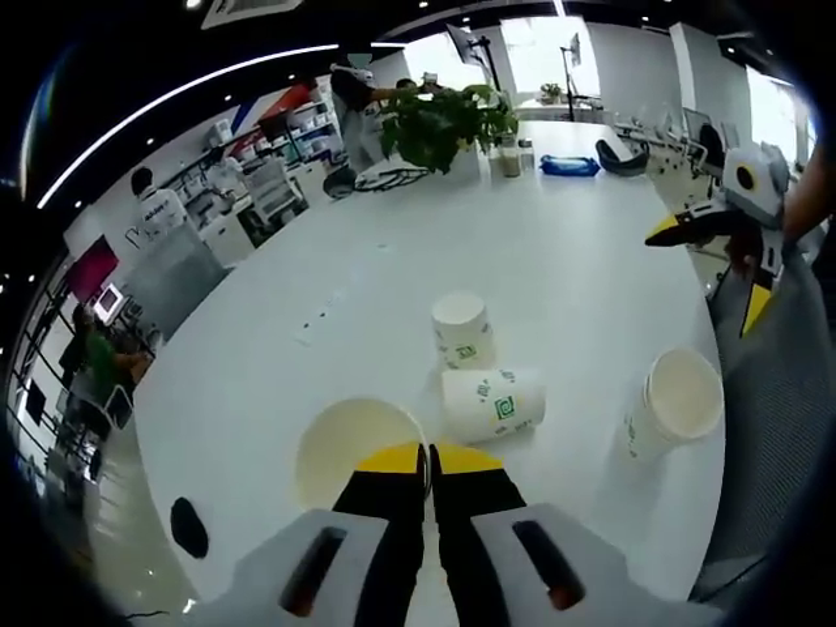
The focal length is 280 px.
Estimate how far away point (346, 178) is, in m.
0.939
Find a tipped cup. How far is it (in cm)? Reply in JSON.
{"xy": [494, 404], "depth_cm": 20.6}
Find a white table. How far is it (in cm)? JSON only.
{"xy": [575, 235], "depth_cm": 42.8}
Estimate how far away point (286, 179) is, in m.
2.446
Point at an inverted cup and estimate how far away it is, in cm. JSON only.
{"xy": [463, 329], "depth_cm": 24.6}
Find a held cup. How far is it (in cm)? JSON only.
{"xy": [355, 451], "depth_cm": 12.3}
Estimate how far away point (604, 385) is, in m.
0.239
